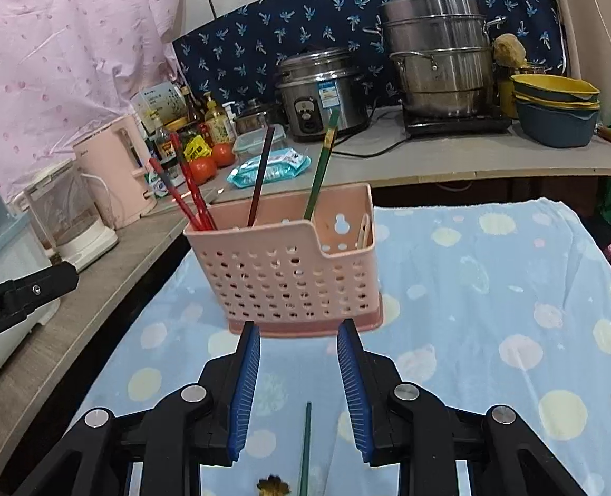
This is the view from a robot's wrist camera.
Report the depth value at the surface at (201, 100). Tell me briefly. Somewhere near 122.7 cm.
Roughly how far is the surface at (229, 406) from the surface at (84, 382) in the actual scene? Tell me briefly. It's about 48.5 cm.
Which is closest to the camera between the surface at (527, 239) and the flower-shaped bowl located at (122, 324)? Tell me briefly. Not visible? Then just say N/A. N/A
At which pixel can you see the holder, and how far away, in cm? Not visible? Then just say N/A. (290, 270), 31.4 cm
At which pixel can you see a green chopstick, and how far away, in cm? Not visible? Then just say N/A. (303, 486), 21.9 cm
